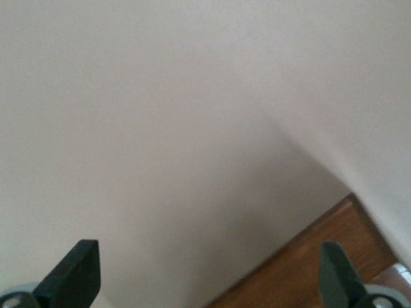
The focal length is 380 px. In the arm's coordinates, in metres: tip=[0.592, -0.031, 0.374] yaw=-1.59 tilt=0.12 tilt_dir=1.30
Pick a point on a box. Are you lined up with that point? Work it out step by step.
Box: pixel (297, 294)
Spot straight below the gripper: (255, 146)
Gap right in the picture: about 0.052 m
Gap up in the picture: about -0.141 m
Picture right, in the arm's axes = (cos(yaw), sin(yaw)) = (cos(-1.59), sin(-1.59)) = (-0.019, -1.000)
Picture up, in the arm's axes = (-sin(yaw), cos(yaw)) = (1.000, -0.019)
Move = gap right * picture right + gap up * picture up = 0.052 * (-0.019, -1.000) + (-0.141) * (1.000, -0.019) = (-0.142, -0.049) m
Target = tip + move = (0.592, -0.031) + (-0.142, -0.049) = (0.450, -0.080) m
Distance to move = sqrt((-0.142)^2 + (-0.049)^2) = 0.150 m
Lined up (within 0.02 m)? 0.150 >= 0.02, so no
